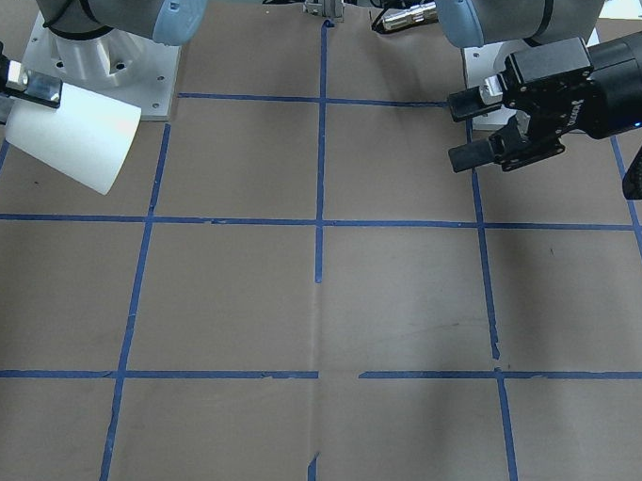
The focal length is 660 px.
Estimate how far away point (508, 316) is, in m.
0.91
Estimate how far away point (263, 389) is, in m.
0.84
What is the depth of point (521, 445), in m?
0.82
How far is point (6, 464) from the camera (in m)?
0.78
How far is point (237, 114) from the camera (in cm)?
106.4
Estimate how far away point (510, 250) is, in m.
0.96
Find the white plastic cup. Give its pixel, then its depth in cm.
(88, 136), 51.1 cm
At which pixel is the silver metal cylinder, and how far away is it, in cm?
(418, 14), 117.6 cm
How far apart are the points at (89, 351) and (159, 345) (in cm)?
8.9
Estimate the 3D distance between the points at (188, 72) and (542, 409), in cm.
78.1
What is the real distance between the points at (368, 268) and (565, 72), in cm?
50.1
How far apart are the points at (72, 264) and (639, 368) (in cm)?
78.5
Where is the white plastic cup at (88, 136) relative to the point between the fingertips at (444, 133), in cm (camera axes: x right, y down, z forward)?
-28.1, 0.9, -3.0
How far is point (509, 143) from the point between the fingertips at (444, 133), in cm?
6.5
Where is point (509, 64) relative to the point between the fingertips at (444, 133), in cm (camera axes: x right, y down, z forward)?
3.8, -3.4, -7.1
